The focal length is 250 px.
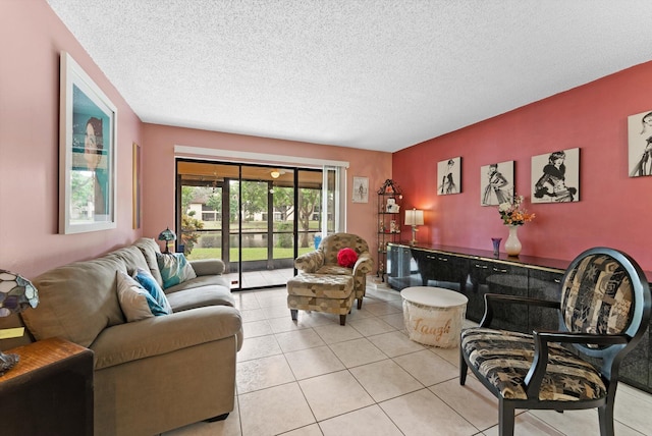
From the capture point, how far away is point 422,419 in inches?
61.2

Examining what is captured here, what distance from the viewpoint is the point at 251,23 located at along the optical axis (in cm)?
165

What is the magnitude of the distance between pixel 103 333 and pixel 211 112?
2.57 m

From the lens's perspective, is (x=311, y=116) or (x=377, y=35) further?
(x=311, y=116)

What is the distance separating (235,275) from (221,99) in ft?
9.03

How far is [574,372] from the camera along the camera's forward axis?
1284mm

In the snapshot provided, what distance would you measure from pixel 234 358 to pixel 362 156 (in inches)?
159

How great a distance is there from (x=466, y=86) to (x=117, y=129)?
3.43 m

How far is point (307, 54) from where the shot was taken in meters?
1.96

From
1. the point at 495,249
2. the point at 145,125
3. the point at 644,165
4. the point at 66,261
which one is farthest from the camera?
the point at 145,125

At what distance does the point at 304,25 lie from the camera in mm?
1668

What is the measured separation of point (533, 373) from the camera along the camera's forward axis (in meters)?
1.21

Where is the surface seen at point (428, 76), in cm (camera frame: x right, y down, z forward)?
(92, -127, 228)

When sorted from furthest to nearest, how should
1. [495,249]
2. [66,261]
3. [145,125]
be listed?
[145,125], [495,249], [66,261]

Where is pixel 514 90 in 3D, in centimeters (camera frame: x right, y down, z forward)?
(188, -127, 251)

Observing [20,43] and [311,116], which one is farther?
[311,116]

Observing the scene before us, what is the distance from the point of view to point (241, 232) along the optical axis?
4.21 meters

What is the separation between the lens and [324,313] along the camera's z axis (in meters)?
3.15

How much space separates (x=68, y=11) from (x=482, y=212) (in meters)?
4.23

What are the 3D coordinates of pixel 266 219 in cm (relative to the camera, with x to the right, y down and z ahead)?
(-105, 3, 443)

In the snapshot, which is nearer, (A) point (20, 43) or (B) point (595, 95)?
(A) point (20, 43)

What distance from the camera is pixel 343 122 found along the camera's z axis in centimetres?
339

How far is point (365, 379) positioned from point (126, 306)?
1701 mm
